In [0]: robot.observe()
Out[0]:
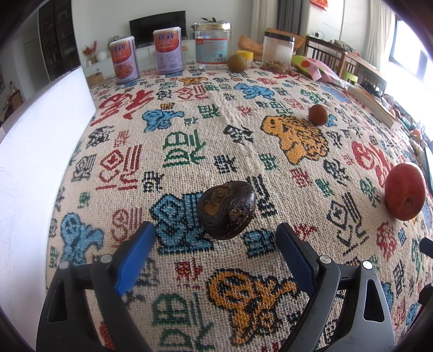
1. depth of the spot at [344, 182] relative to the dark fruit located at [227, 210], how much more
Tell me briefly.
About 47mm.
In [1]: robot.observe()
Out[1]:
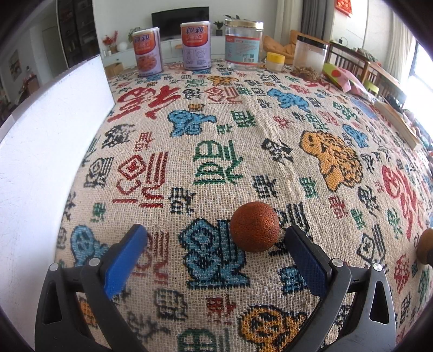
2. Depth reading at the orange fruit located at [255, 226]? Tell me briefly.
Maybe 92mm.
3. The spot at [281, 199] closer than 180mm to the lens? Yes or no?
Yes
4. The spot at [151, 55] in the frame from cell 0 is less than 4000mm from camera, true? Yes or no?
Yes
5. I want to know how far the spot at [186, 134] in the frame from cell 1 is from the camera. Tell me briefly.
Roughly 177mm.
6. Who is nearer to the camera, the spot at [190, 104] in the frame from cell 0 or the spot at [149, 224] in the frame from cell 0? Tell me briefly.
The spot at [149, 224] in the frame from cell 0, by the look of it.
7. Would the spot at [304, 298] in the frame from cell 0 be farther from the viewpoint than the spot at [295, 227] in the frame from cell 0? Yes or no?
No
